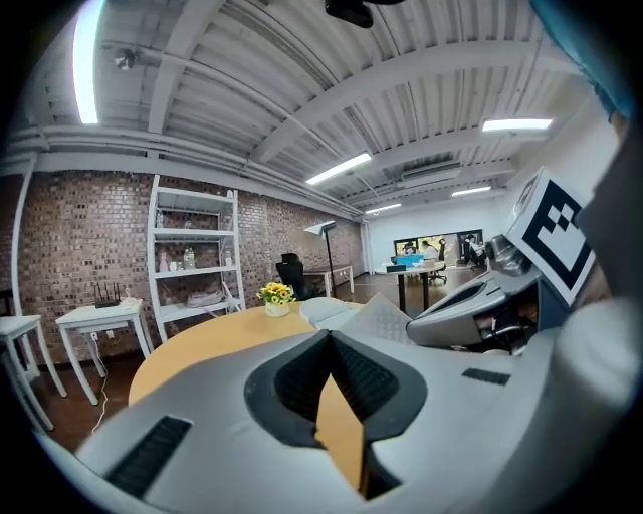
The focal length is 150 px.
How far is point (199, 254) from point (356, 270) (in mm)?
5484

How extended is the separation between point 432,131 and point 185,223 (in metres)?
4.213

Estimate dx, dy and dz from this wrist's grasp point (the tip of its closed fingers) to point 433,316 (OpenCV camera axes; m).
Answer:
(0.094, 0.007, 0.009)

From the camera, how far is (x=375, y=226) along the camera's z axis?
6.521m

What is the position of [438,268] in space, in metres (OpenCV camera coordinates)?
(1.415, 0.194, 1.631)

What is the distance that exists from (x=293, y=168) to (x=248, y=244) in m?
1.923

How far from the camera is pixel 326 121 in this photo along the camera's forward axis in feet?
6.181

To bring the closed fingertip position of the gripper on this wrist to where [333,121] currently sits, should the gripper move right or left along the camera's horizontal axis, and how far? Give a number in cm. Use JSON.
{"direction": "right", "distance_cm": 12.1}

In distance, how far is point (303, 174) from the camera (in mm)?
3371

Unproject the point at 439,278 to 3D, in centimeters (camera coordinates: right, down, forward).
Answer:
(339.9, 76.0, 385.2)

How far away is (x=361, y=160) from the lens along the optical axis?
2.043 metres

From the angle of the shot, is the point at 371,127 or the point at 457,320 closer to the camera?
the point at 457,320

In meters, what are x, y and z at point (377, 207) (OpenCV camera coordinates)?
(2.142, -1.866, 5.874)

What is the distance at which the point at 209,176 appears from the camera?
2001mm

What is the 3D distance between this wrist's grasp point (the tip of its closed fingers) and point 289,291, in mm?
762

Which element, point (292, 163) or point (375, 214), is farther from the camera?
point (375, 214)

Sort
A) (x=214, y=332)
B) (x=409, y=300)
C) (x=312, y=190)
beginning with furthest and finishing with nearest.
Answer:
(x=312, y=190) > (x=409, y=300) > (x=214, y=332)

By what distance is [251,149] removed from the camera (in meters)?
2.241

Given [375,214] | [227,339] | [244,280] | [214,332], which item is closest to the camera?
[227,339]

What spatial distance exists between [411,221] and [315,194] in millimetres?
4178

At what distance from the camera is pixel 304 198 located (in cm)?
395.8

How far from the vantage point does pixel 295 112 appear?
161.3 centimetres

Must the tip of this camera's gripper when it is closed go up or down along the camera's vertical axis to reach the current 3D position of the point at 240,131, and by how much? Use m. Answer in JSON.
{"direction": "up", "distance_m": 1.914}

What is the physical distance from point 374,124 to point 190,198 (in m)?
2.859

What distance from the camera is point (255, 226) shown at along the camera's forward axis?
107.50 inches

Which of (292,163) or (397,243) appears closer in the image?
(292,163)

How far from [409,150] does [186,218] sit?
398.9 cm
